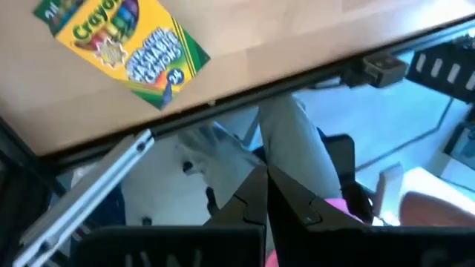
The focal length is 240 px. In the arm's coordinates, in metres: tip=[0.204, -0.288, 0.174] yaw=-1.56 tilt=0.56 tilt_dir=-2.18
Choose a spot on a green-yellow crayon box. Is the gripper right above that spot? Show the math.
Green-yellow crayon box: pixel (122, 33)
Going straight down, the gripper lands at: (174, 64)
Error right in the image ≈ -0.036 m
Error up in the image ≈ 0.031 m
Image right, in the arm's axes = (cos(yaw), sin(yaw)) = (cos(-1.56), sin(-1.56)) = (0.011, -1.000)
Image up, in the arm's axes = (-sin(yaw), cos(yaw)) = (1.000, 0.011)
Move = error right × image right + error up × image up = -0.036 × (0.011, -1.000) + 0.031 × (1.000, 0.011) = (0.031, 0.036) m
Goal = tip + move = (0.204, -0.288) + (0.031, 0.036) = (0.235, -0.252) m
Distance to move = √(0.031² + 0.036²) = 0.048 m
Lined up (within 0.02 m)? 0.048 ≥ 0.02, so no
